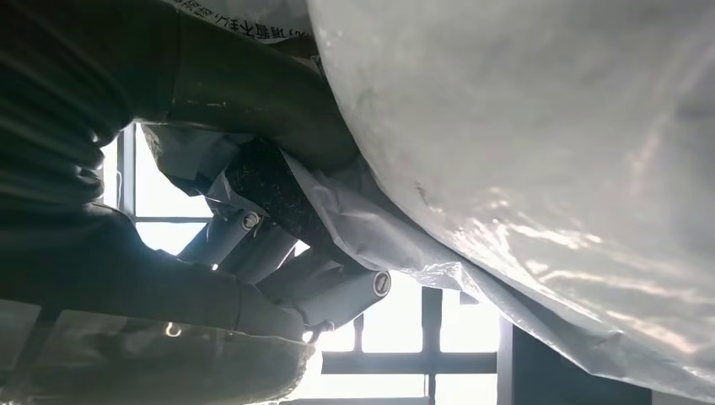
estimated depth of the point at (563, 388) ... 32.6 centimeters
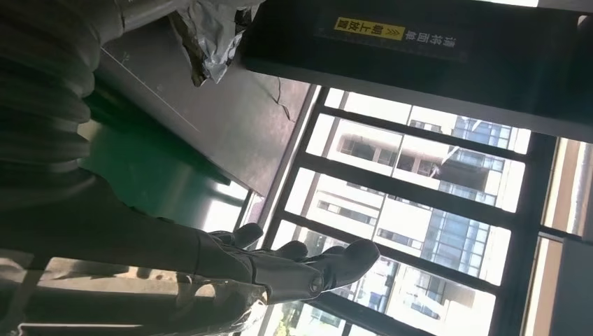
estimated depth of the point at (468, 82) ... 31.2 centimeters
